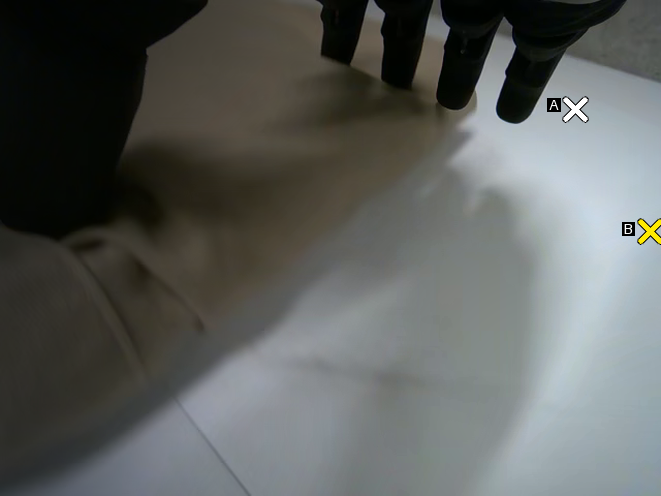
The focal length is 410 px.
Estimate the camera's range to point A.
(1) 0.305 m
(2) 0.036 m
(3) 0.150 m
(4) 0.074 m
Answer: 1
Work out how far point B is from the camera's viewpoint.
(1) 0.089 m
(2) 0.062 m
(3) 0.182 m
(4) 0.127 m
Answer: 3
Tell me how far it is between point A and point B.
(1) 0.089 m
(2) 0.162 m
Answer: 2
